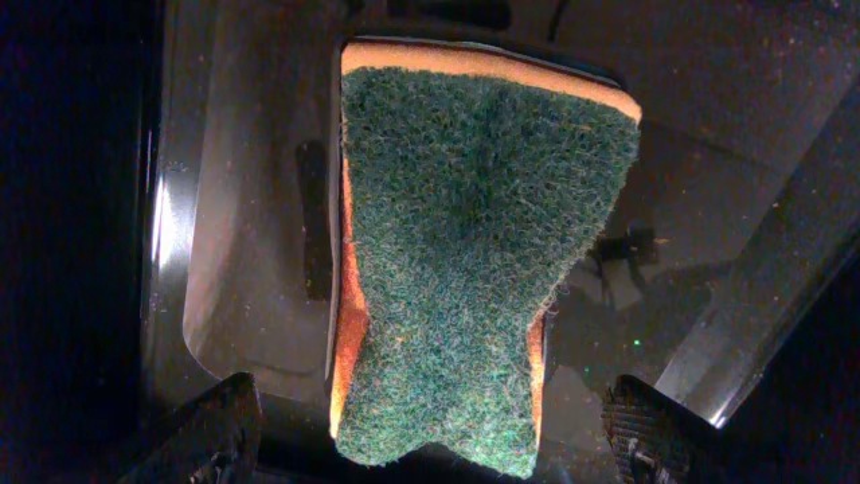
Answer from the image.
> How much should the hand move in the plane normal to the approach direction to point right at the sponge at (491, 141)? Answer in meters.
Right: 0.012 meters; up: 0.052 meters
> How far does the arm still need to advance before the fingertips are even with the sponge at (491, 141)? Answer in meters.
0.015 meters
